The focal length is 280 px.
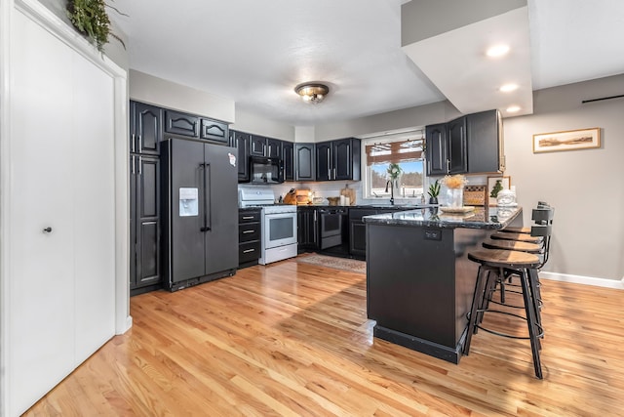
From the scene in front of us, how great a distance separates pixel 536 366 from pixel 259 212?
3.68 metres

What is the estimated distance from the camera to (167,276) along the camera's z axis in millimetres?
3289

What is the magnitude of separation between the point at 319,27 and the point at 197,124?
2.13 meters

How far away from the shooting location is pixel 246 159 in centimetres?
465

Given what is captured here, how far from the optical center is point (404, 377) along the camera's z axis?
166cm

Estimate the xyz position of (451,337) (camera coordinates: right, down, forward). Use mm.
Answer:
(898, 826, 1808)

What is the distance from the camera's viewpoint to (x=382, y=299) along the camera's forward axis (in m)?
2.12

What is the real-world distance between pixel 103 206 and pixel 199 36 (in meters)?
1.66

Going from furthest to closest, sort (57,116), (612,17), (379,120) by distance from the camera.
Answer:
(379,120), (612,17), (57,116)

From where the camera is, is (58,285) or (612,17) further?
(612,17)

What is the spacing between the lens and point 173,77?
3.33m

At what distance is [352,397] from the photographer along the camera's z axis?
4.87ft

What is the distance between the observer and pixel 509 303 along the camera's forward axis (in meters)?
2.80

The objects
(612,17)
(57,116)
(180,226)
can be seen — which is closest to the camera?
(57,116)

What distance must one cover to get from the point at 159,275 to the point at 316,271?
6.60 feet

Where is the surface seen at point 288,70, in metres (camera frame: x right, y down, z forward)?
(-0.27, -1.55, 3.18)

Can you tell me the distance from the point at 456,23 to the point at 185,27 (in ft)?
6.88

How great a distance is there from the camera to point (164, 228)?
11.0 ft

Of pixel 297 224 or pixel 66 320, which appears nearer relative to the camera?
pixel 66 320

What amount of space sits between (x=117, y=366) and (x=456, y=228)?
91.8 inches

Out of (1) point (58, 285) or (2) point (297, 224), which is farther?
(2) point (297, 224)

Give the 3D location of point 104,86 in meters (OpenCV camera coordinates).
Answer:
(-1.52, -0.89, 2.06)

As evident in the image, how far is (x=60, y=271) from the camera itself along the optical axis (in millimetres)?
1672
